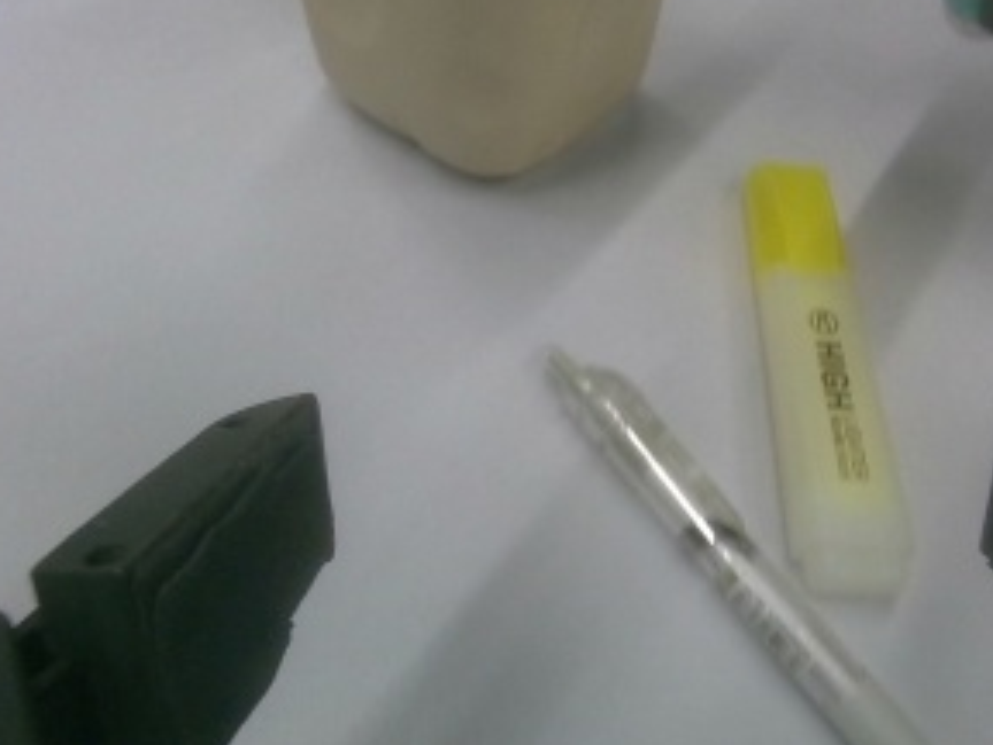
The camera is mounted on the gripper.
Q1. Seen from the camera, does reaching the white pen @ column 612, row 408 from its left put the hand between the yellow highlighter @ column 849, row 532 and the white pen @ column 612, row 408?
A1. no

Q2. If you tore the picture into two strips with a vertical tear separating the yellow highlighter @ column 849, row 532 from the white pen @ column 612, row 408, which strip would the yellow highlighter @ column 849, row 532 be on, the left or right strip?
A2. right

